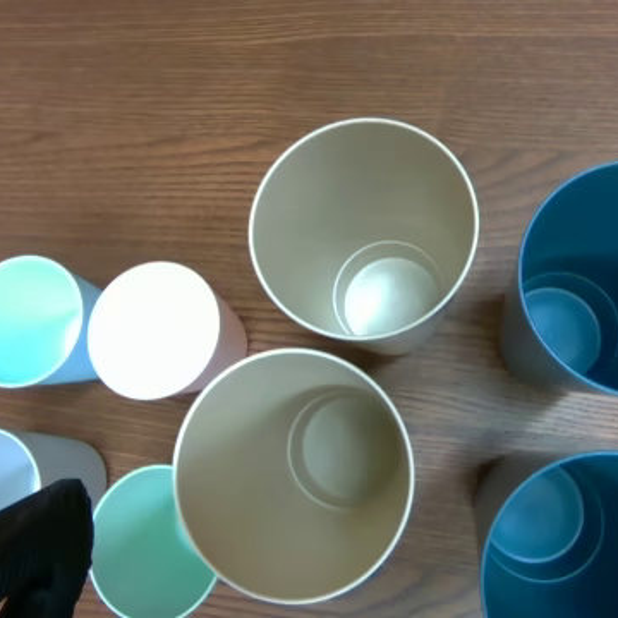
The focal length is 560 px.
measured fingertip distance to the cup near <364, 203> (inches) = 8.8
